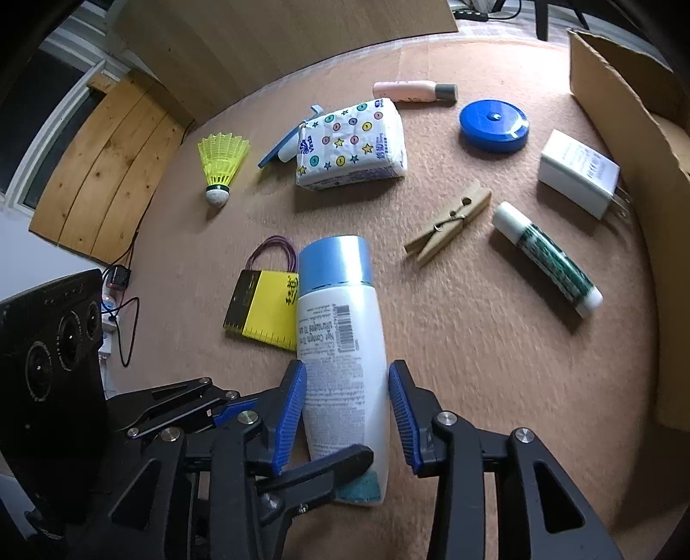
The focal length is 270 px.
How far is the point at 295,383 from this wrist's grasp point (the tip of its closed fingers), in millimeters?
33

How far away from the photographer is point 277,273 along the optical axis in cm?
18.3

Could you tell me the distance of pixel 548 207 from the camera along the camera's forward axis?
0.363 ft

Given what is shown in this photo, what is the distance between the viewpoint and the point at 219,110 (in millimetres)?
404

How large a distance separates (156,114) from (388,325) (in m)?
0.703

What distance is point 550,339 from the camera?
0.324ft

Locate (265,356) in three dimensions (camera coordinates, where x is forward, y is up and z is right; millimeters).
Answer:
(174, -39, -55)

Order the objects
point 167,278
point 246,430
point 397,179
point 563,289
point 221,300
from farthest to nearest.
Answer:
point 167,278 > point 221,300 > point 397,179 > point 563,289 > point 246,430

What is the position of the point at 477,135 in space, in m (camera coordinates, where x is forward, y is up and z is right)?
(0.129, 0.102, 0.082)

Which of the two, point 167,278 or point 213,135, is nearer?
point 213,135

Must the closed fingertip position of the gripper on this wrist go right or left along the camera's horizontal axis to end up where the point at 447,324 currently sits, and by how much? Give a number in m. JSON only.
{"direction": "right", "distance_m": 0.049}

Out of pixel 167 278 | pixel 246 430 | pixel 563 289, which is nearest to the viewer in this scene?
pixel 246 430

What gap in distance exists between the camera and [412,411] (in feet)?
0.275

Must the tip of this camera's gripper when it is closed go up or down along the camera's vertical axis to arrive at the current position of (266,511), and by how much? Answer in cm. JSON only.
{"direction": "down", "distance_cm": 1.9}

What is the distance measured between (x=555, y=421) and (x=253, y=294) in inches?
8.05

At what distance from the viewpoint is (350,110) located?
0.147m

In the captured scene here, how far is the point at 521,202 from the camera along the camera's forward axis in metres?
0.119

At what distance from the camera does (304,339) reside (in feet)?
0.415

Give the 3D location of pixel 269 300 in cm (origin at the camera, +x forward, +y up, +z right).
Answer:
(18.0, -0.1, -5.3)

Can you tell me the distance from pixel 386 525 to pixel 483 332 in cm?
11.9

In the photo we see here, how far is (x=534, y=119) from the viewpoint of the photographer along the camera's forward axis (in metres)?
0.121

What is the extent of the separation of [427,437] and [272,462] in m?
0.047

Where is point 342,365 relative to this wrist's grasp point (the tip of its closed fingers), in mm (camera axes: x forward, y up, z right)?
(-12, 7, -3)

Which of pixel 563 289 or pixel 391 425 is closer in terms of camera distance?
pixel 563 289

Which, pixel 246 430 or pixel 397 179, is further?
pixel 397 179

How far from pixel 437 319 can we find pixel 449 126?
0.463ft

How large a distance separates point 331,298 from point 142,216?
56.8 cm
